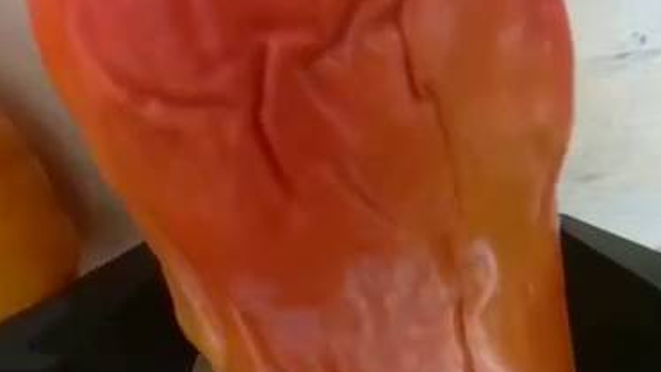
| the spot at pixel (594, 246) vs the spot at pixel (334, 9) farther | The spot at pixel (594, 246). |
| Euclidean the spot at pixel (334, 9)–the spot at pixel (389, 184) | 2 centimeters. |
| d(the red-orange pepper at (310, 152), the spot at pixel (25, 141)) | 6 centimeters. |
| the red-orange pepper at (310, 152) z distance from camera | 7 centimeters. |
